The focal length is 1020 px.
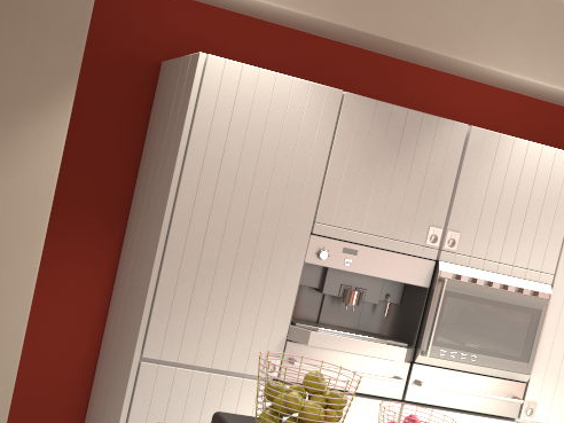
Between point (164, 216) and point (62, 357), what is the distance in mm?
1090

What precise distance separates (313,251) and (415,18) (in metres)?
1.23

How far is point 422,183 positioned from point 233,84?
974 mm

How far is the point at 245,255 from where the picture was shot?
4.31m

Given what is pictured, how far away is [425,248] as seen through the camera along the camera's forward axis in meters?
4.59

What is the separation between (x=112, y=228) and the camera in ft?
15.9

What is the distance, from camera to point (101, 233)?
4.84 meters

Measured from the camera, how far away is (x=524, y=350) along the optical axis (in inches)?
188

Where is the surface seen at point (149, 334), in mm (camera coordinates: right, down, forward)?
(-553, 512, 4203)

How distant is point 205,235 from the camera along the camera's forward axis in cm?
425

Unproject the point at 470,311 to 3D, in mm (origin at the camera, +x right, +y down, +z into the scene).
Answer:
(864, 459, 4672)

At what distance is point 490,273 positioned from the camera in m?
4.70

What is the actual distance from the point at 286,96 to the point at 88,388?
1.74m

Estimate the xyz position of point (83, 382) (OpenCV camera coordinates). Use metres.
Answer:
(-0.97, 0.83, 4.87)

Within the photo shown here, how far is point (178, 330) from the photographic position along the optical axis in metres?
4.24

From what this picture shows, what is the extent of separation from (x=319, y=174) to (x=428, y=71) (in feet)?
4.08

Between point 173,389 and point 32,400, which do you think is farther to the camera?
point 32,400

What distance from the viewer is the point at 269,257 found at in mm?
4350

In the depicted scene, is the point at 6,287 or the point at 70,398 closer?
the point at 6,287

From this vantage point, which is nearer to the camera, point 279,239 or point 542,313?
point 279,239

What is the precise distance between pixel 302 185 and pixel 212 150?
42 cm
